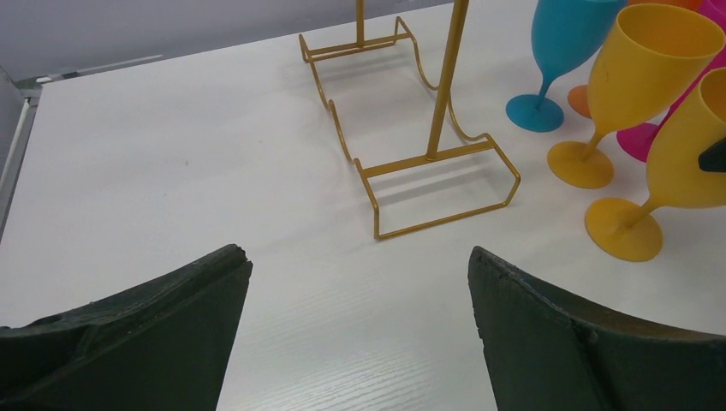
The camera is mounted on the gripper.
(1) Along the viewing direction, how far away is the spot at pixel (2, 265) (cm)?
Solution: Approx. 37.4 centimetres.
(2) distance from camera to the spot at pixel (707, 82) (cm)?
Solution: Approx. 27.0 centimetres.
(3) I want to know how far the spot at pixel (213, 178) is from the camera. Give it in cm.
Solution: Approx. 43.5 centimetres.
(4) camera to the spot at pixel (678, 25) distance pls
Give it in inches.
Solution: Approx. 12.9 inches.
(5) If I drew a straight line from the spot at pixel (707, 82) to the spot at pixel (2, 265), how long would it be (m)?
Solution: Approx. 0.647 metres.
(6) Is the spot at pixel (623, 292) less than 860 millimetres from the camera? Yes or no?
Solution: Yes.
